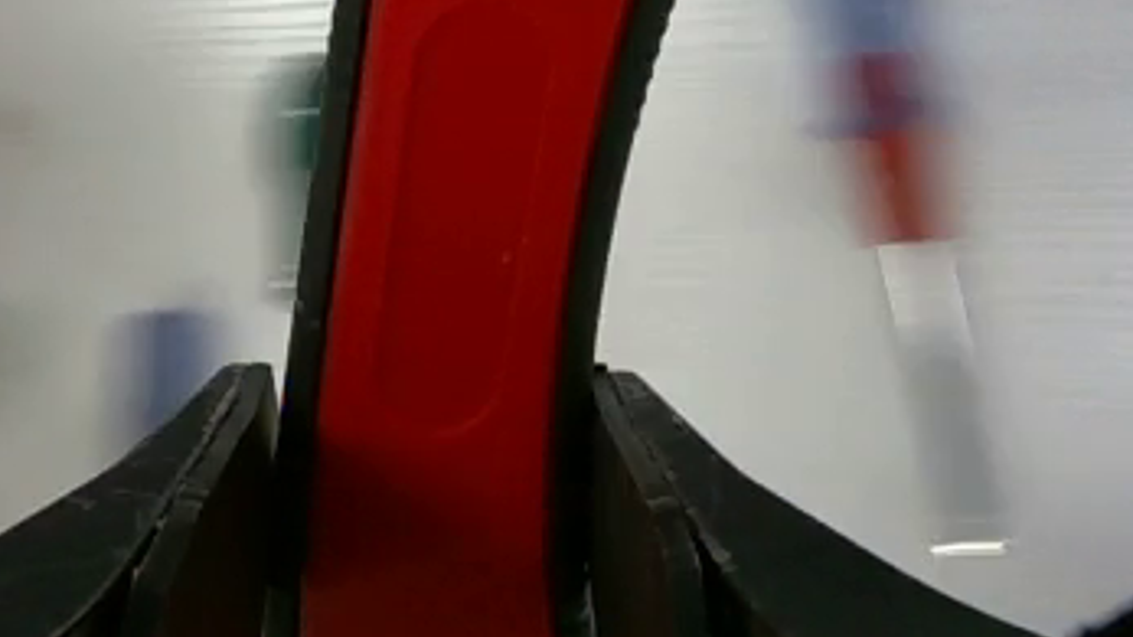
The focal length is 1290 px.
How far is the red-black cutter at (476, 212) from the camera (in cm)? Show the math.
True size: about 2.9 cm
Opposite edges: (312, 198), (611, 225)
Size in pixels = sqrt((611 - 312)^2 + (225 - 198)^2) = 300 px
Distance from the camera = focal length * true size / size in pixels = 1290 * 2.9 / 300 = 12.5 cm
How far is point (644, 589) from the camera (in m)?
0.094
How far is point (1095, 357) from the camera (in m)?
0.279
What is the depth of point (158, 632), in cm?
8.3
